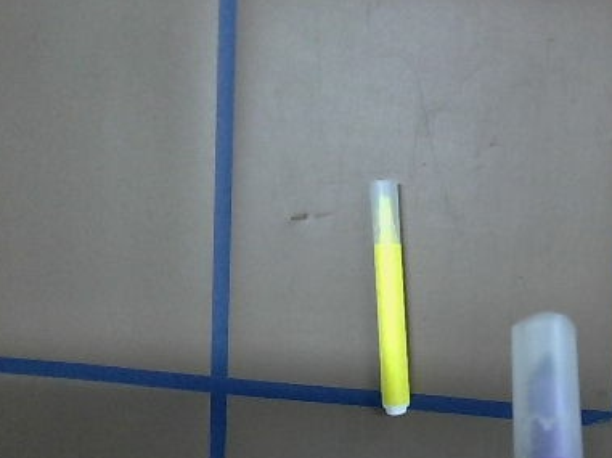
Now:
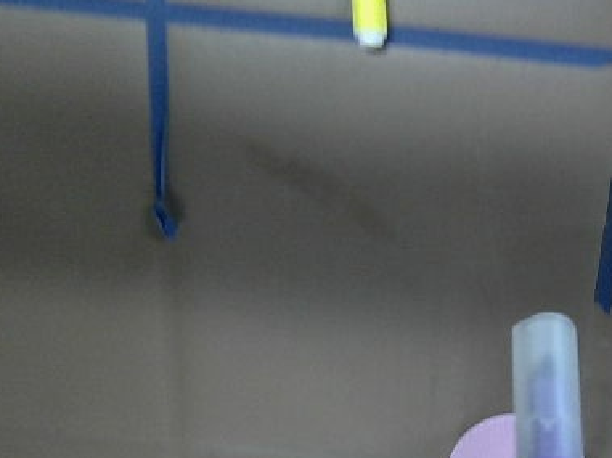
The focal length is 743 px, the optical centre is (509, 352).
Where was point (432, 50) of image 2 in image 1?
[447, 415]
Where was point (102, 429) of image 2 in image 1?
out of view
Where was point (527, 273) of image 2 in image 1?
out of view
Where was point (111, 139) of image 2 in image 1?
out of view
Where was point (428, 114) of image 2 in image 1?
out of view
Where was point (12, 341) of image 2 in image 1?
out of view
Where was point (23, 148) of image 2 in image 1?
out of view
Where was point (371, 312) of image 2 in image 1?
out of view
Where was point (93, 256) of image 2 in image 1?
out of view
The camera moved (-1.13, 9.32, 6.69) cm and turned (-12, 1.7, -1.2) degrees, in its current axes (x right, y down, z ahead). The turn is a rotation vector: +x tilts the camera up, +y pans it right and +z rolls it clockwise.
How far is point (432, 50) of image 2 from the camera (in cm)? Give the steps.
Match in image 1: (447, 415)
Lens distortion: small
With the camera's turn undone = (447, 415) rotated by (12, -1.7, 1.2) degrees = (425, 257)
Shift in y = 257 − 50 = 207 px
Pixels from centre = 257 − 352 = -95 px
Depth = (focal length × move down − pixels from centre × move ahead) ÷ shift = (743 × 9.32 − (-95) × 6.69) ÷ 207 = (6924.76 − (-635.55)) ÷ 207 = 7560.31 ÷ 207 = 36.5 cm
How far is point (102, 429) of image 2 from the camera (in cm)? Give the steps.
Match in image 1: out of view, so can't triangulate
Estimated depth ≈ 44.1 cm
